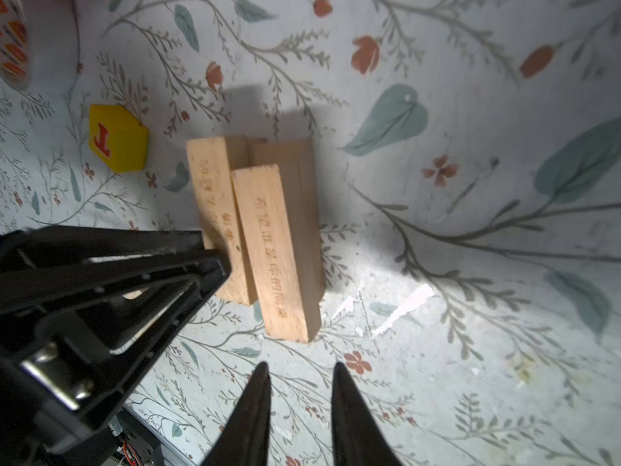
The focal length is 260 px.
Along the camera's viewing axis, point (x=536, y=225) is 0.092 meters out.
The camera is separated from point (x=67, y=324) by 0.094 meters.
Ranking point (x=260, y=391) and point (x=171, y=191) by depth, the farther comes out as point (x=171, y=191).
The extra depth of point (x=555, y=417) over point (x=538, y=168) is 0.022 meters.
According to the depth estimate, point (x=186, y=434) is 0.285 meters from the camera.
